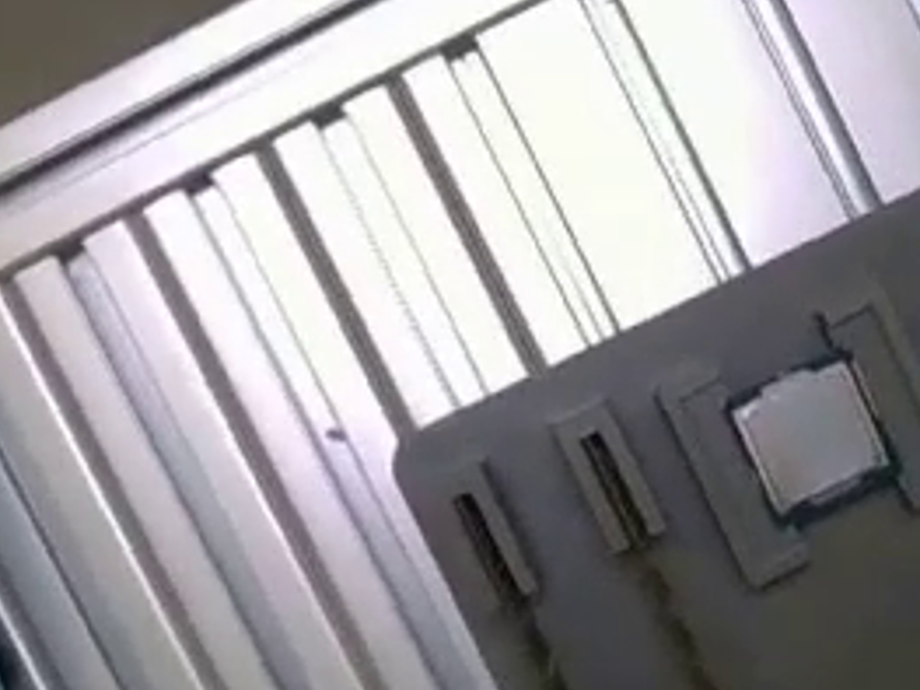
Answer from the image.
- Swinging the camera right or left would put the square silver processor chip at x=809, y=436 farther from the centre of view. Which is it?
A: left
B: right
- A
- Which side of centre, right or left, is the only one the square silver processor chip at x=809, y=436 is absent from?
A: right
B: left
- B
